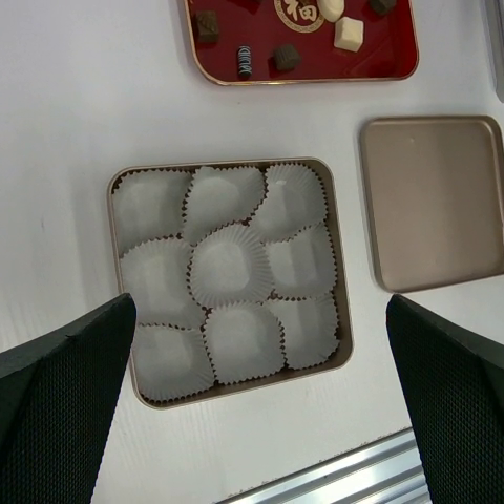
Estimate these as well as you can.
After rotating the picture a whole turn, is the paper cup at (153, 267) on the left or right of the dark brown chocolate at (286, 57)?
Answer:
Left.
If you edit the photo so the dark brown chocolate at (286, 57) and the paper cup at (153, 267) trade places, would the paper cup at (153, 267) then be on the left or right of the dark brown chocolate at (286, 57)?
Answer:
Right.
